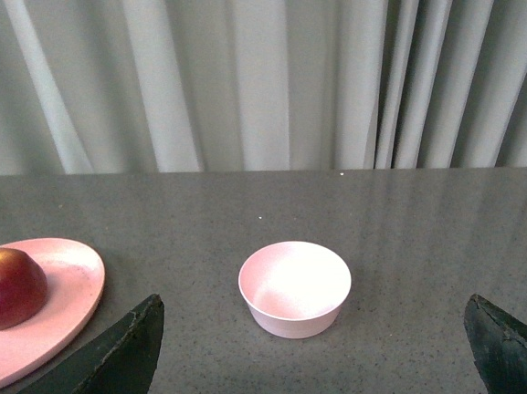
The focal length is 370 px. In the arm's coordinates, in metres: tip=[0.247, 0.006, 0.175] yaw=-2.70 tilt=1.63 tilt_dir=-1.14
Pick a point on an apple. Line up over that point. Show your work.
Apple: at (15, 287)
Going straight down, the gripper lands: below the picture
Error right in the picture: about -0.293 m
Error up in the picture: about 0.227 m
Picture right, in the arm's axes = (cos(yaw), sin(yaw)) = (cos(-2.70), sin(-2.70)) = (-0.904, -0.427)
Picture up, in the arm's axes = (-sin(yaw), cos(yaw)) = (0.427, -0.904)
Move = error right * picture right + error up * picture up = -0.293 * (-0.904, -0.427) + 0.227 * (0.427, -0.904) = (0.362, -0.080) m
New position = tip + move = (0.247, 0.006) + (0.362, -0.080) = (0.609, -0.074) m
Distance to move = sqrt(0.362^2 + (-0.080)^2) = 0.371 m
Lined up before moving (within 0.02 m)? 0.371 >= 0.02, so no
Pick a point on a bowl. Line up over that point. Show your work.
Bowl: at (295, 287)
Going straight down, the gripper lands: below the picture
Error right in the picture: about 0.000 m
Error up in the picture: about 0.282 m
Picture right, in the arm's axes = (cos(yaw), sin(yaw)) = (cos(-2.70), sin(-2.70)) = (-0.904, -0.427)
Picture up, in the arm's axes = (-sin(yaw), cos(yaw)) = (0.427, -0.904)
Move = error right * picture right + error up * picture up = 0.000 * (-0.904, -0.427) + 0.282 * (0.427, -0.904) = (0.120, -0.255) m
New position = tip + move = (0.247, 0.006) + (0.120, -0.255) = (0.367, -0.249) m
Distance to move = sqrt(0.120^2 + (-0.255)^2) = 0.282 m
Lined up before moving (within 0.02 m)? 0.282 >= 0.02, so no
